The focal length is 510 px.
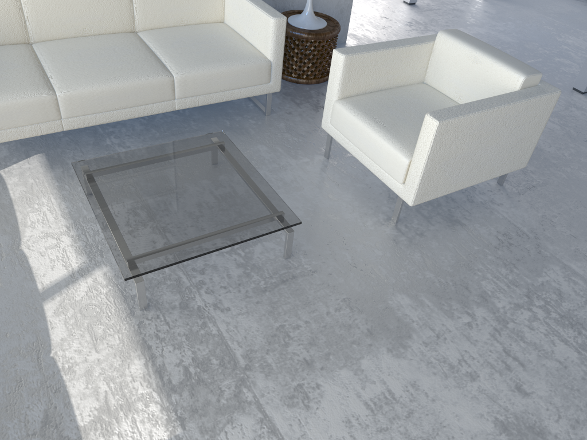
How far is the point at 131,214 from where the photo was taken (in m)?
2.02

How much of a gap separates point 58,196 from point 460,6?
448cm

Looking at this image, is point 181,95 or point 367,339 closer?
point 367,339

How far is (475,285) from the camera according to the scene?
2176 mm

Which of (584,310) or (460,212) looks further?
(460,212)

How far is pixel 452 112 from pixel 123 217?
4.57 feet

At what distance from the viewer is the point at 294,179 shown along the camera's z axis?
2.63 meters

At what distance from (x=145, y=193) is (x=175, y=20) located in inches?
55.9

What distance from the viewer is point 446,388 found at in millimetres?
1781

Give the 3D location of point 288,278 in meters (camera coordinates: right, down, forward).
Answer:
(-0.02, 0.24, 2.10)

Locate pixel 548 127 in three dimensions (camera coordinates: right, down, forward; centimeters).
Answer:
(168, -61, 335)

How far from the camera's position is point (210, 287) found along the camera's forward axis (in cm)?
202

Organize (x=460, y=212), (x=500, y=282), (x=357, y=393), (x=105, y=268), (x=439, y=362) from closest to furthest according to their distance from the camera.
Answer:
(x=357, y=393) → (x=439, y=362) → (x=105, y=268) → (x=500, y=282) → (x=460, y=212)

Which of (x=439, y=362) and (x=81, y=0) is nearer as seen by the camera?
(x=439, y=362)

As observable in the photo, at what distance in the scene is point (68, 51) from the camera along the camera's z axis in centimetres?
265

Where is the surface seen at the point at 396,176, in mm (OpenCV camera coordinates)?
(464, -198, 2293)

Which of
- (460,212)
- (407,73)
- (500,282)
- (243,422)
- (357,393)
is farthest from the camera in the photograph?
(407,73)

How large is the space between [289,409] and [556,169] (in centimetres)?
221

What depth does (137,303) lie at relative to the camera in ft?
6.20

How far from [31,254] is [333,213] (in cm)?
133

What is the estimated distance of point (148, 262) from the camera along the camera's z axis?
1.84 meters

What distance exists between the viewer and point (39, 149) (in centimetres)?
261

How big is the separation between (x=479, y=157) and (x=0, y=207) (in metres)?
2.17
